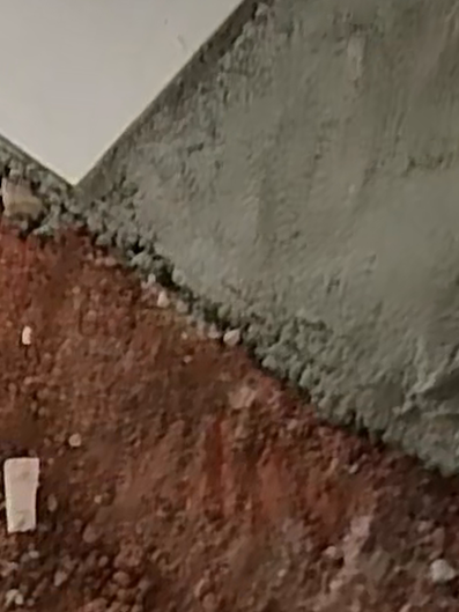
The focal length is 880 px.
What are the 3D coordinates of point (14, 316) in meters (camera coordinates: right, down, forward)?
(-0.237, 0.011, 0.962)

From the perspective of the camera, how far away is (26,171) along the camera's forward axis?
100.5cm

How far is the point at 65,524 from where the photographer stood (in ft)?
2.93

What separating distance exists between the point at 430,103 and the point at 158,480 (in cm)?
53.5

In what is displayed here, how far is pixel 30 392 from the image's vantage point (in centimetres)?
94.1

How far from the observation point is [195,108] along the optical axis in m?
1.02

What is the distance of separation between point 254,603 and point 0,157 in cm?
55.7

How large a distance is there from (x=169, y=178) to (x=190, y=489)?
13.43 inches

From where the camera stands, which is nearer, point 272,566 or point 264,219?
point 272,566

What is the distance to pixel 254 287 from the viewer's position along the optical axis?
96.4 cm

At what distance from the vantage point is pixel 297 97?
3.414ft

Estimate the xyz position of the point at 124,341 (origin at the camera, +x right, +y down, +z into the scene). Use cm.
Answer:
(-11.8, 3.8, 98.3)

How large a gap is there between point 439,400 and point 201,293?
0.27 meters

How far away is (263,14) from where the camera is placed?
107.4cm

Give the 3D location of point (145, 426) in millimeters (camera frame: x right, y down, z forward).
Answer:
(-89, 124, 940)

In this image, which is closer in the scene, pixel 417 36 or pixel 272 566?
pixel 272 566

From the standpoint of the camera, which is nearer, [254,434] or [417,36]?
[254,434]

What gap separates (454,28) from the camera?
1068 mm

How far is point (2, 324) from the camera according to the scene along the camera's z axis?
95.5cm

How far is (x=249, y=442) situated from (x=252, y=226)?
235mm

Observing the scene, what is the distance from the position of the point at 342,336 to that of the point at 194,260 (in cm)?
18.0
